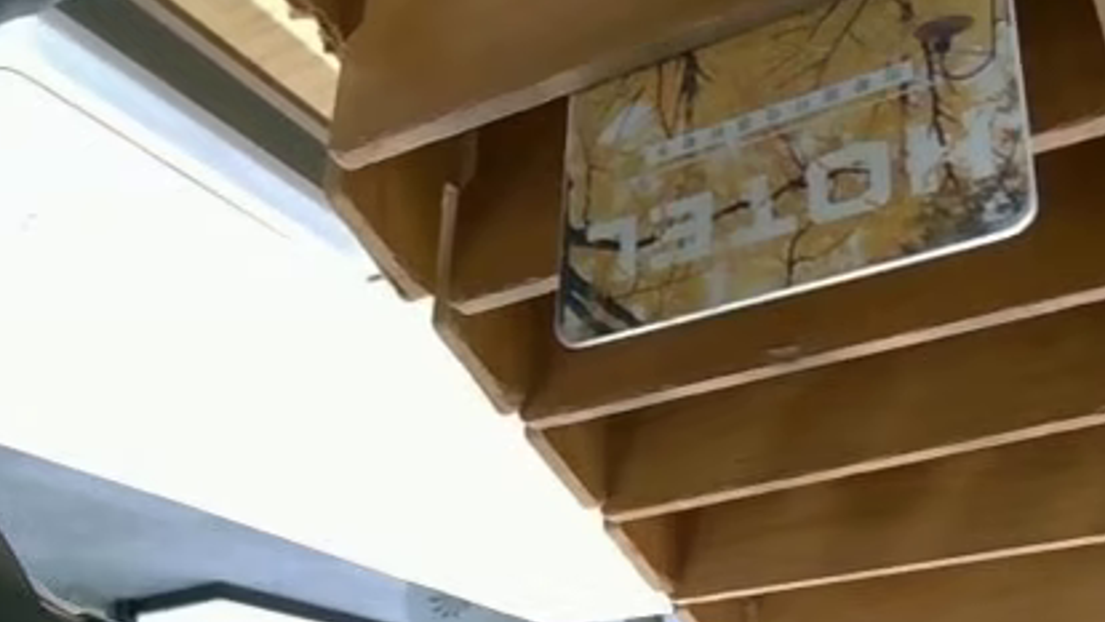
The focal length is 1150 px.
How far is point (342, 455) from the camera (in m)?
0.485
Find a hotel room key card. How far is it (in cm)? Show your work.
Pixel: (799, 140)
Endpoints: (561, 205), (1020, 85)
Apparent span = √((1020 − 561)² + (205 − 85)²) = 474 px
Actual span ≈ 5.3 cm
Distance = focal length × actual span ÷ apparent span = 1150 × 5.3 ÷ 474 = 12.9 cm
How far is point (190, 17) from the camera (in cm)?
24.0
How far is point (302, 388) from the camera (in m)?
0.423
